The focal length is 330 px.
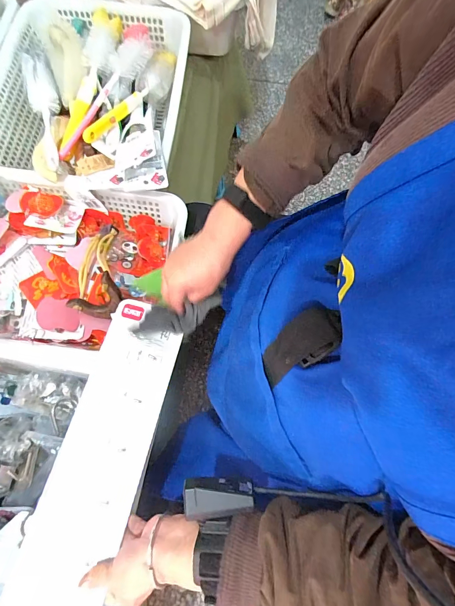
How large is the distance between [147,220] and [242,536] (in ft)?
1.633

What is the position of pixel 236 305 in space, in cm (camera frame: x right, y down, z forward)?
(1.4, 0.4, 47.4)

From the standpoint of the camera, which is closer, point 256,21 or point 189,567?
point 189,567

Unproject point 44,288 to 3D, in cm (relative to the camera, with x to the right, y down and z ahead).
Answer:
(-30.3, -2.4, 54.2)

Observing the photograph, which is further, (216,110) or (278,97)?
(278,97)

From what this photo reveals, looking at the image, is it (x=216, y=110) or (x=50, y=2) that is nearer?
(x=50, y=2)

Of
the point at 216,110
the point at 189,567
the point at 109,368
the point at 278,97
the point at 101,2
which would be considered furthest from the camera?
the point at 278,97

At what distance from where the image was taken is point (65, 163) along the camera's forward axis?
0.565 metres

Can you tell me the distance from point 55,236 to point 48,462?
351 millimetres

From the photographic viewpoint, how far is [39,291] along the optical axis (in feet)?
1.768

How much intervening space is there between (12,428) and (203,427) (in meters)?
0.271

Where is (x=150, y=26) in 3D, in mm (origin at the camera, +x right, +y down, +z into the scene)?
(-166, -596, 704)

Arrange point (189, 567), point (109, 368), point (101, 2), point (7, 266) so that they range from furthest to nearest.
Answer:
point (101, 2), point (7, 266), point (109, 368), point (189, 567)

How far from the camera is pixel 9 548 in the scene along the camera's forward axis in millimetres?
400

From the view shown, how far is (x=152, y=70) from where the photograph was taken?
640mm

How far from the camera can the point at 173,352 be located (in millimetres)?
462

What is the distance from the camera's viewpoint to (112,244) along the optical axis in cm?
58.7

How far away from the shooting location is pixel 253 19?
69.6 centimetres

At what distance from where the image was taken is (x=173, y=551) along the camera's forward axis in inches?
12.24

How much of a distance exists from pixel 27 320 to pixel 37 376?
91 millimetres

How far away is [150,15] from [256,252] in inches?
24.07

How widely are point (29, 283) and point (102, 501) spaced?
36.0cm

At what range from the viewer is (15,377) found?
0.505m
